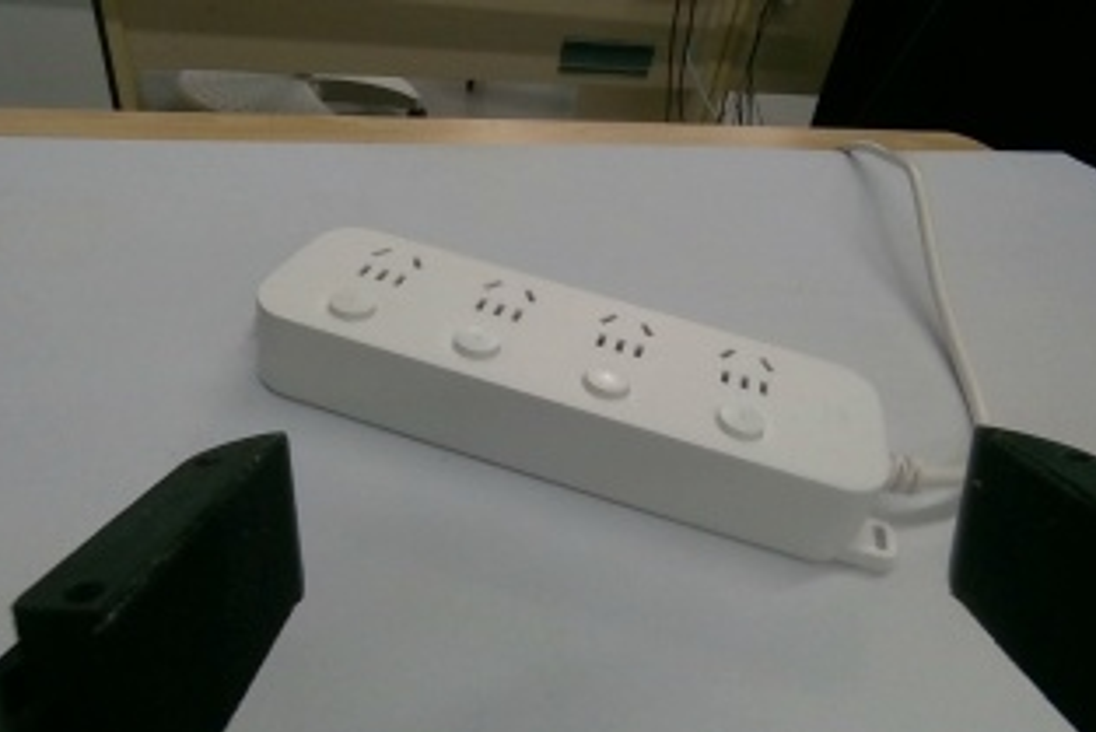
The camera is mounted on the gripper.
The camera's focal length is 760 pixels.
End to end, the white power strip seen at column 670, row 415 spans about 0.196 meters.
